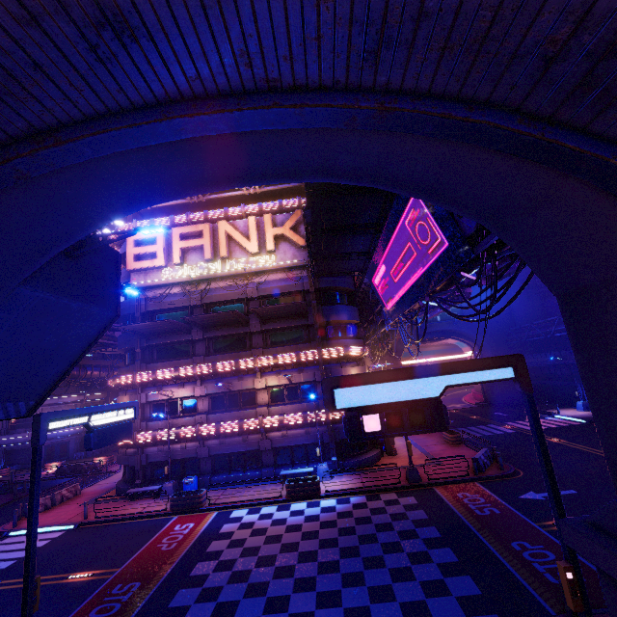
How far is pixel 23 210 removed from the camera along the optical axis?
6.06m

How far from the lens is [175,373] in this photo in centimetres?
2494

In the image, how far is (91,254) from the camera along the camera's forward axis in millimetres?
11219

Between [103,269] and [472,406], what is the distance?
170 feet

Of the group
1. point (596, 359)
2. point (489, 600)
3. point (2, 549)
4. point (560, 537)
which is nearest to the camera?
point (596, 359)

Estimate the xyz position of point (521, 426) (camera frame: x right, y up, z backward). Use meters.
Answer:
(21.73, -12.07, -31.53)

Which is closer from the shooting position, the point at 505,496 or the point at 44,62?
the point at 44,62

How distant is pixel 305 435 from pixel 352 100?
2374 centimetres

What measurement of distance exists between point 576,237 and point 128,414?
56.0ft

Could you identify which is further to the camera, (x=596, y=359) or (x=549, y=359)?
(x=549, y=359)

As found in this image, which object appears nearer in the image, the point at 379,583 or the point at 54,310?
the point at 54,310

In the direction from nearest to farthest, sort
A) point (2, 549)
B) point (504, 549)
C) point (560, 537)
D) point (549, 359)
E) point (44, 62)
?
point (44, 62) < point (560, 537) < point (504, 549) < point (2, 549) < point (549, 359)

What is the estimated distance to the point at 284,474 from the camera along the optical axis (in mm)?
22562

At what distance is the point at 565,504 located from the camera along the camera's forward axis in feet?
49.2

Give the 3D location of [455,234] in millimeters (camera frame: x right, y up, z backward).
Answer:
(5283, 2650, -11086)

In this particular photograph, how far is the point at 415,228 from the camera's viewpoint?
1373cm

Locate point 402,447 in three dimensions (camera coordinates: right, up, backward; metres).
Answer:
(8.64, -12.81, -28.36)

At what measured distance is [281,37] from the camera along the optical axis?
146 inches

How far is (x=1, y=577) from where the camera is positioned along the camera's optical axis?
14.8m

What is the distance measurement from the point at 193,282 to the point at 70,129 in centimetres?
2338

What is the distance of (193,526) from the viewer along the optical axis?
17750 millimetres

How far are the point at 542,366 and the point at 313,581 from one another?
143ft

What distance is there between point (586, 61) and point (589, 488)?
70.4ft
